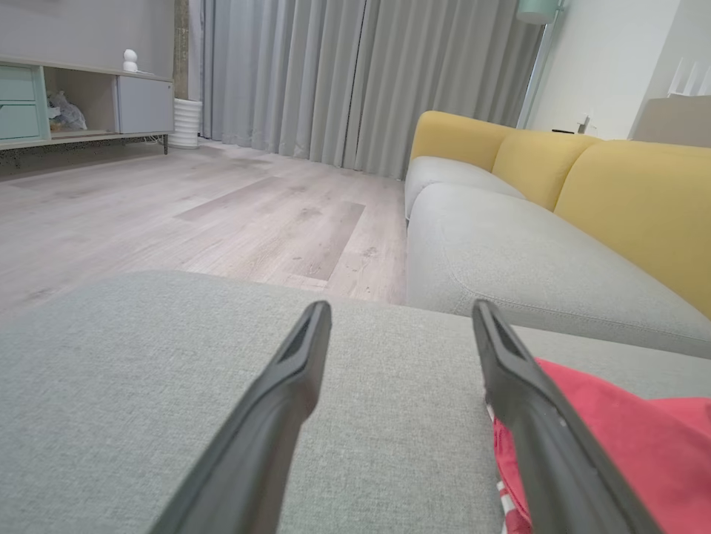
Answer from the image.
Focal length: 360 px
Q1. Compute the depth of the garment at [636, 444] in camera coordinates.
A1. approximately 0.6 ft

Q2. Farther one, the yellow-backed sofa at [702, 223] or the surface at [601, 104]?
A2. the surface at [601, 104]

Q3. Work out whether the surface at [402, 190] or the surface at [661, 433] is the more distant one.
A3. the surface at [402, 190]

Q4. What's the depth of the surface at [237, 168] in this frame?
A4. approximately 8.8 ft

Q5. Check whether the surface at [547, 190] lies at a greater depth than the surface at [315, 147]. Yes or no?
A5. no

Q6. please estimate depth for the surface at [426, 360]
A6. approximately 1.0 ft

Q7. What distance is there between the garment at [636, 444] and the surface at [315, 147]?
A7. approximately 12.0 ft

